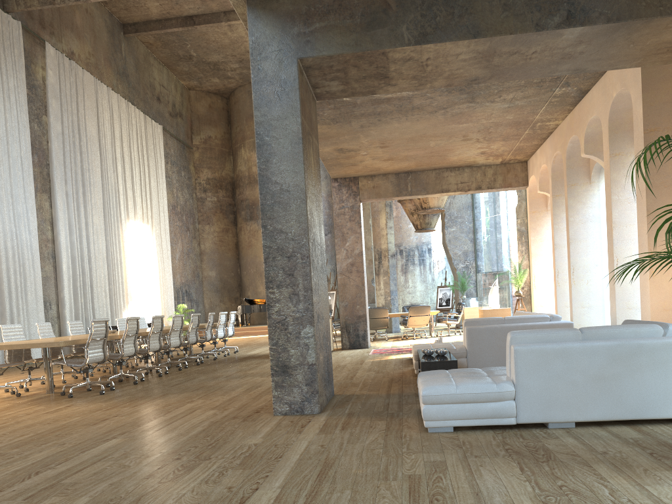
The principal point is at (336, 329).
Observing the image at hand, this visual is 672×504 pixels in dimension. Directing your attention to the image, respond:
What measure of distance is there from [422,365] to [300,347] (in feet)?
4.43

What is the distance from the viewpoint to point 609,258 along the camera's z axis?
310 inches

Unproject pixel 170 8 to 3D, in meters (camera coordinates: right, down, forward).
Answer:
(-5.71, -11.06, 19.86)

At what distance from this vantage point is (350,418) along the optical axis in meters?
5.07

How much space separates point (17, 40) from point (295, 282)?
45.2 ft

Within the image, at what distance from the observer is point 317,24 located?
5214mm

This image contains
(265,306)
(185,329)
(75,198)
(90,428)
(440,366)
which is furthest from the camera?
(265,306)

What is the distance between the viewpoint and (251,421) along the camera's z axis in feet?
17.1

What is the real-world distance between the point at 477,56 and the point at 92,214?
591 inches

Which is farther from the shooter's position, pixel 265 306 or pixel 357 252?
pixel 265 306

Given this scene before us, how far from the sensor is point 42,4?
14.2 m

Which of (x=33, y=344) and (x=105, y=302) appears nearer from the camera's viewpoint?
(x=33, y=344)

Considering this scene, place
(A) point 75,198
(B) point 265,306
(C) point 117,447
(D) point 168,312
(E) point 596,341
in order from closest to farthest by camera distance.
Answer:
(E) point 596,341 → (C) point 117,447 → (A) point 75,198 → (D) point 168,312 → (B) point 265,306

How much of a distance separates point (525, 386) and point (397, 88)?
3.61 m

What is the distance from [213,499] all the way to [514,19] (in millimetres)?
4644

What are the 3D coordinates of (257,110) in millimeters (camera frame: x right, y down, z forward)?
(-722, -2021, 5313)

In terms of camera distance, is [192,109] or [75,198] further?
[192,109]

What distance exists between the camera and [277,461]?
3.77m

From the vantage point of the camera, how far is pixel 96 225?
17772 mm

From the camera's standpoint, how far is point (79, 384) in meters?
7.75

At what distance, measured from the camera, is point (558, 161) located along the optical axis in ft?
34.3

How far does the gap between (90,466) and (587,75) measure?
761 cm

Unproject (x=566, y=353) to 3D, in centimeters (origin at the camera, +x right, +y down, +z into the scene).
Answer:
(167, 17, 418)
